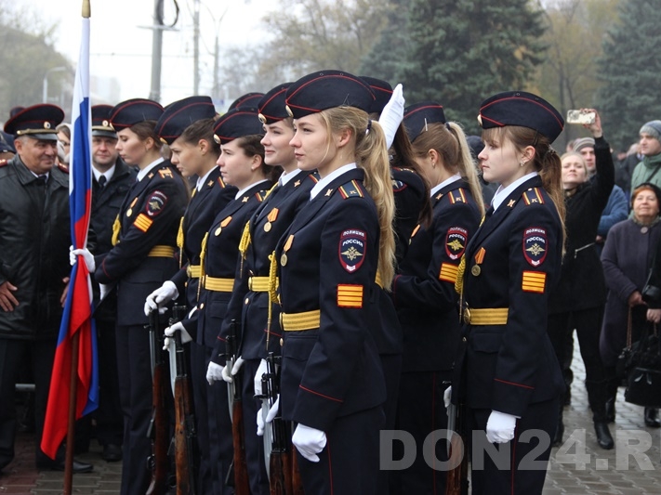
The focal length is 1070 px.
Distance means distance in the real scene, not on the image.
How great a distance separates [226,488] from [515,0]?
24936 millimetres

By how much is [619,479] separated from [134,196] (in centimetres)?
374

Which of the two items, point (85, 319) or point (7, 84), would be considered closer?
point (85, 319)

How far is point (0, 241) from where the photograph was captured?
7.22 m

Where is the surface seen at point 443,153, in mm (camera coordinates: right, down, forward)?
(610, -505, 5740)

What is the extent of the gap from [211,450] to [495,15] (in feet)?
78.4

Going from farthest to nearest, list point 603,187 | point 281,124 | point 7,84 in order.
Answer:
1. point 7,84
2. point 603,187
3. point 281,124

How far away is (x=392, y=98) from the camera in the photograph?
526 cm

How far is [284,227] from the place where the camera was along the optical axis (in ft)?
15.7

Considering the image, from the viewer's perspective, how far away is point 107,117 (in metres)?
8.02

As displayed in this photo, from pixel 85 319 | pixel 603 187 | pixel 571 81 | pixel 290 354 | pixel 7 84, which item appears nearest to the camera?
pixel 290 354

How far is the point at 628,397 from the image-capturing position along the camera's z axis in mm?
8077

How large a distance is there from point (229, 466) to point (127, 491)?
976 mm

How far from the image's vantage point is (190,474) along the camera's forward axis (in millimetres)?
5911

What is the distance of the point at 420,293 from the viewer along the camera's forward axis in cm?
535

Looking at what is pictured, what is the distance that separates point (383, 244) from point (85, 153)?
263 centimetres

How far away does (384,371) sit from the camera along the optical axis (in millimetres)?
4732

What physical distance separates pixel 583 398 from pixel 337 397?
651 centimetres

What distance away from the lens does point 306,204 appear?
4333mm

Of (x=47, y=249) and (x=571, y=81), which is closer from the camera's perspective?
(x=47, y=249)

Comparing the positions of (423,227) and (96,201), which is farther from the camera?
(96,201)

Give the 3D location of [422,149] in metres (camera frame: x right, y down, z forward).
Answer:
(0.50, -0.53, 5.78)

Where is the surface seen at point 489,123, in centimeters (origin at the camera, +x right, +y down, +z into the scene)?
(71, -55, 473)
